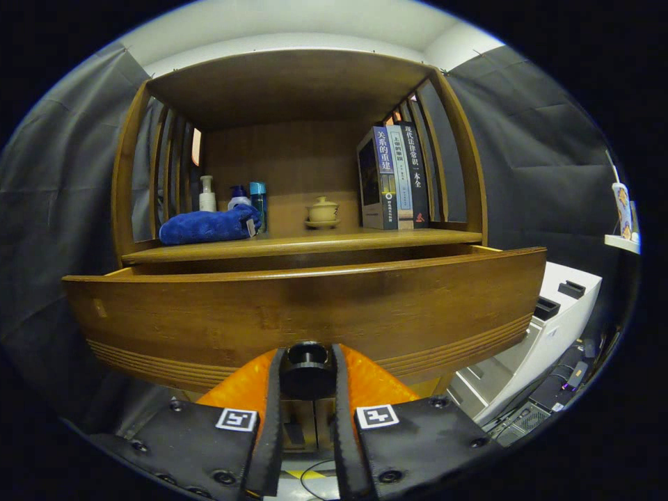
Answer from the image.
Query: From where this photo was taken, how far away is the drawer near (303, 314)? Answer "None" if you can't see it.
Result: 14.1 centimeters
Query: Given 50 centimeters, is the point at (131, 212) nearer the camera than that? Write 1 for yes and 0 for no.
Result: 1
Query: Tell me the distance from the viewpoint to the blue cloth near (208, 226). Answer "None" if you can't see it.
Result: 36.9 centimeters
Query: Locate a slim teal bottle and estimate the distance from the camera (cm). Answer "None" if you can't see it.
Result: (259, 202), 57.4 centimeters
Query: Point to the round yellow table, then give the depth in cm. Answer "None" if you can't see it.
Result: None
